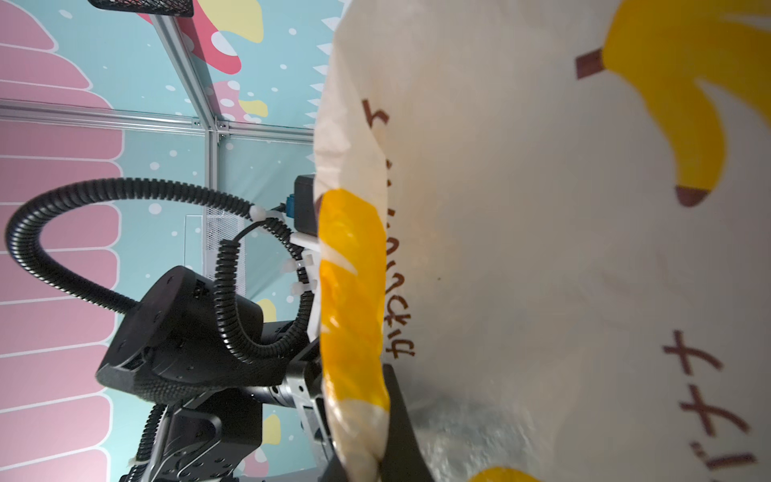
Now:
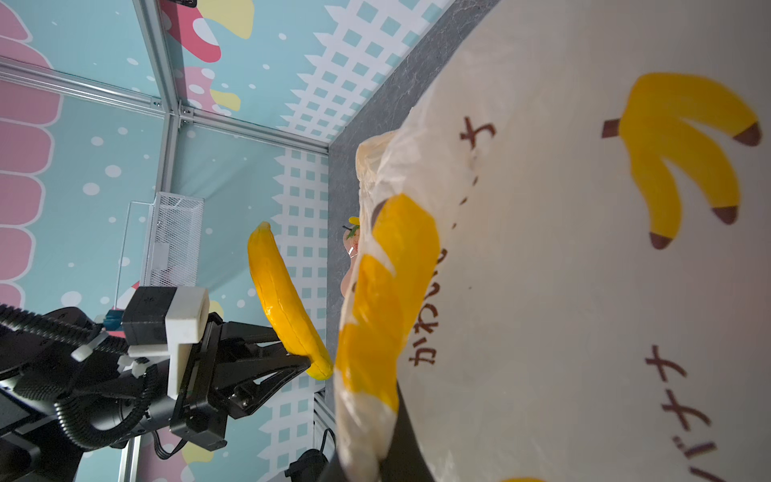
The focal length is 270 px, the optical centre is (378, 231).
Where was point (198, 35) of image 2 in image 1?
[217, 49]
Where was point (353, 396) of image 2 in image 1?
moved
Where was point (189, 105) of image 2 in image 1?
[224, 119]
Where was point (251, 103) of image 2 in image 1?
[277, 106]
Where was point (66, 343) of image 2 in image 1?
moved
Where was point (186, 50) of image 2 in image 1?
[211, 67]
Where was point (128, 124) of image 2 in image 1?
[177, 146]
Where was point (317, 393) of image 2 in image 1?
hidden
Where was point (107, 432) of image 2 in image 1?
moved
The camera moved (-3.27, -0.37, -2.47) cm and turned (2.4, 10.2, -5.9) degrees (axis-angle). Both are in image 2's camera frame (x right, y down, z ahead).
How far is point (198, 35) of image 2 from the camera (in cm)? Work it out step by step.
Match in image 1: (217, 49)
Lens distortion: small, but non-square pixels can throw off triangulation
Depth by eye ≈ 52.8 cm
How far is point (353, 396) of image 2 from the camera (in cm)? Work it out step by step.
Match in image 1: it moved, so can't triangulate
Depth by eye ≈ 6.7 cm
